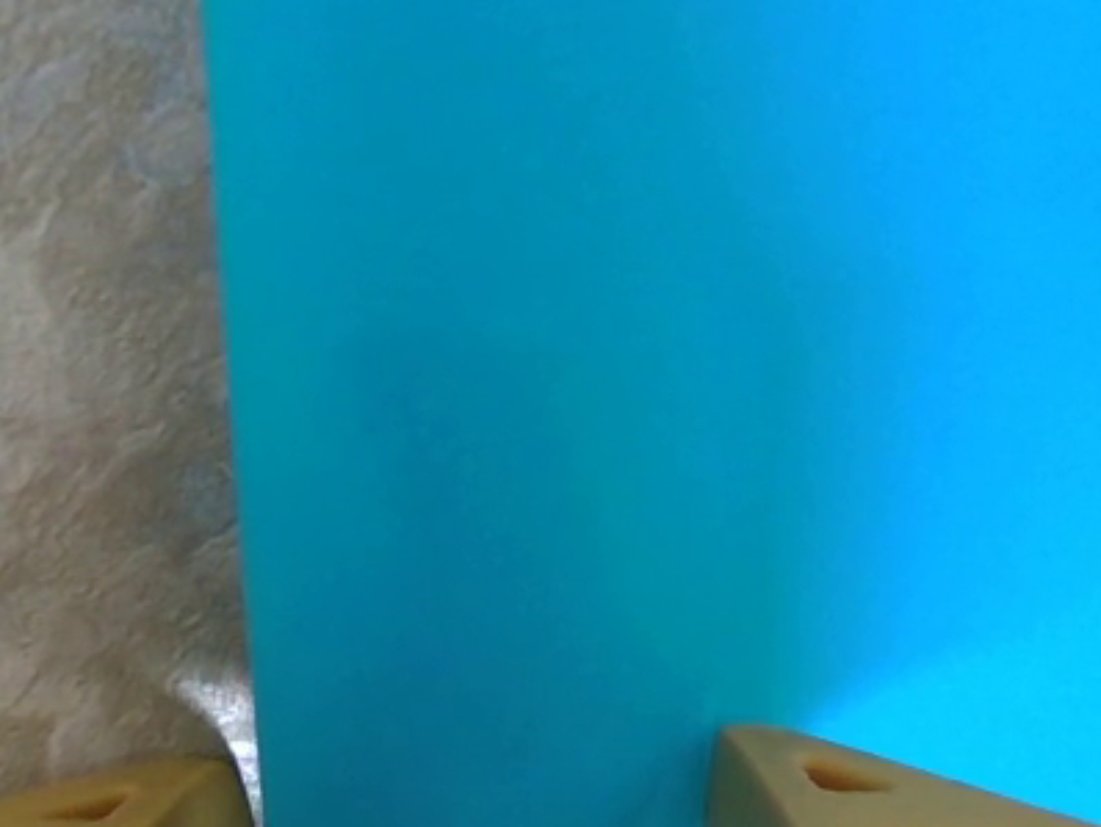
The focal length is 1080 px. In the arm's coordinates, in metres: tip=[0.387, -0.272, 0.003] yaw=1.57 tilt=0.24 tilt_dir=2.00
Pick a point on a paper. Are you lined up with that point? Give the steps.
Paper: pixel (676, 145)
Spot straight below the gripper: (451, 779)
Error right in the image ~ 0.015 m
Error up in the image ~ 0.054 m
Image right, in the arm's axes = (cos(yaw), sin(yaw)) = (cos(1.57), sin(1.57)) = (0.001, 1.000)
Image up, in the arm's axes = (-sin(yaw), cos(yaw)) = (-1.000, 0.001)
Move = error right * image right + error up * image up = 0.015 * (0.001, 1.000) + 0.054 * (-1.000, 0.001) = (-0.054, 0.015) m
Target = tip + move = (0.387, -0.272) + (-0.054, 0.015) = (0.333, -0.257) m
Length of the move = sqrt((-0.054)**2 + 0.015**2) = 0.056 m
Lined up (within 0.02 m)? 0.056 >= 0.02, so no
